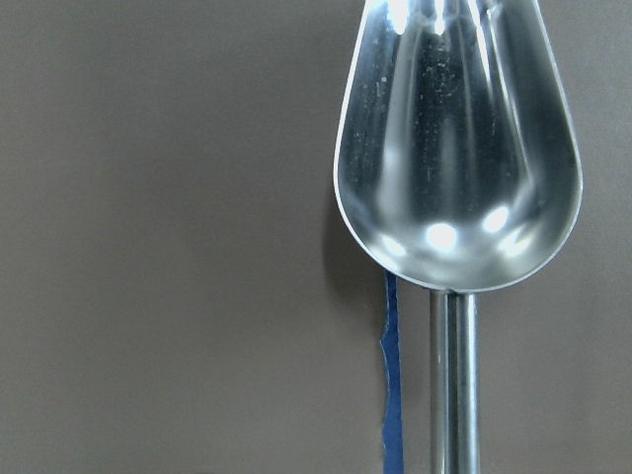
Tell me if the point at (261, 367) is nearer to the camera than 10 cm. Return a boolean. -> false
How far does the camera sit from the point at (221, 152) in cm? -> 22.9
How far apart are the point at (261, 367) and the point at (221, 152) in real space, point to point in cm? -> 11.0
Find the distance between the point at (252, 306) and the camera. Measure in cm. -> 23.1
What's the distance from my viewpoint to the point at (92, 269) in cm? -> 23.4
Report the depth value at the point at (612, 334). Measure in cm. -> 22.3
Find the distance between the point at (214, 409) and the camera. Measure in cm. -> 23.3
